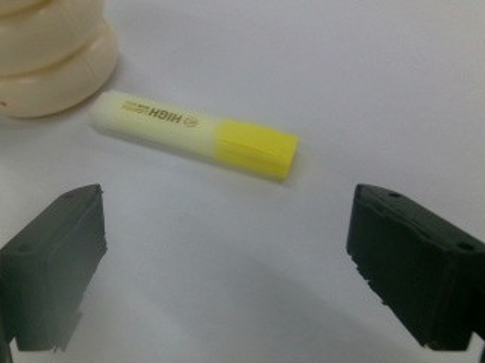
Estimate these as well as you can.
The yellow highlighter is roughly 2.2 centimeters across.
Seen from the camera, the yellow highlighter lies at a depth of 16.6 centimeters.
